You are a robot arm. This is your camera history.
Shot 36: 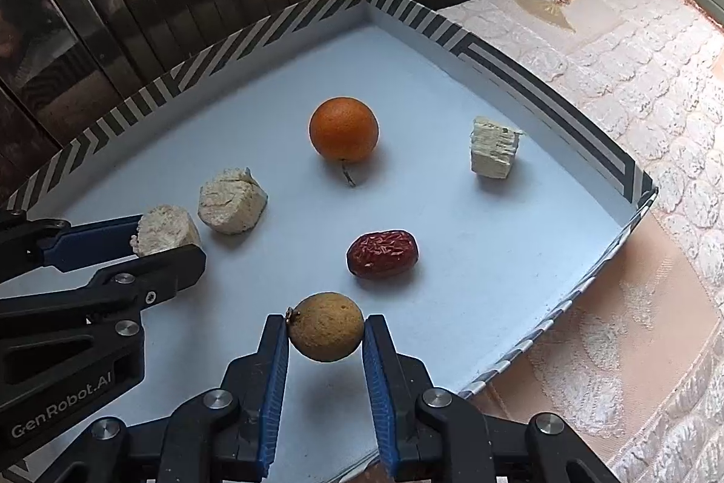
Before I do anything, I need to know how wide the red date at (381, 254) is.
1.9 cm.
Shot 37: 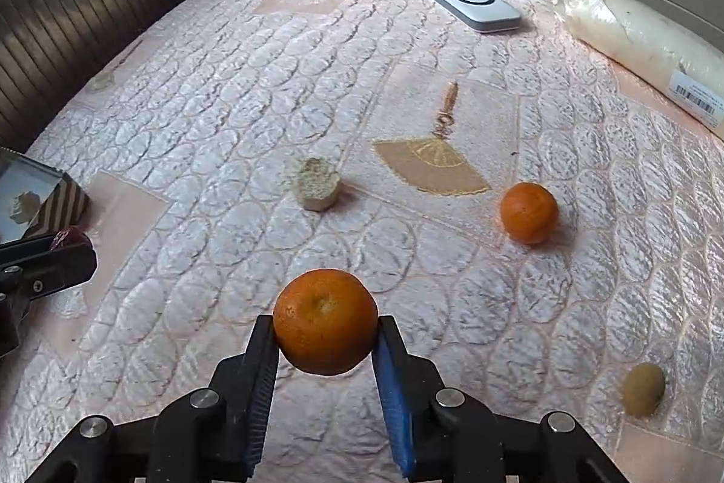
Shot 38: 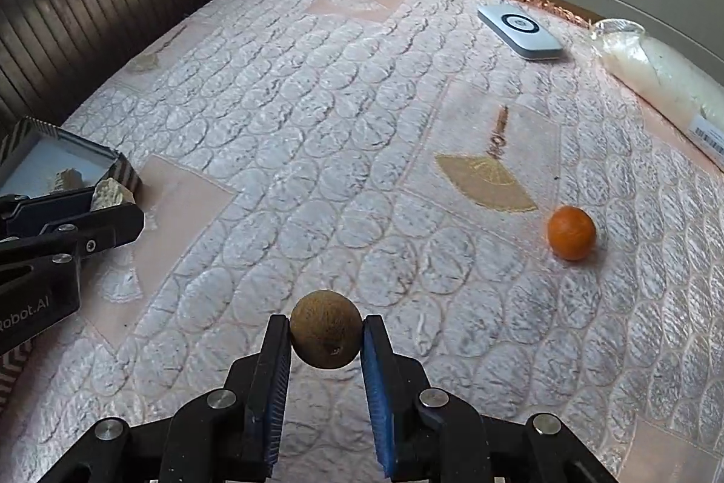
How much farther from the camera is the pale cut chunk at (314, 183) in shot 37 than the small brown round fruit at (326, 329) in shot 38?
9.7 cm.
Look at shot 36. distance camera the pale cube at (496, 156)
14.8 cm.
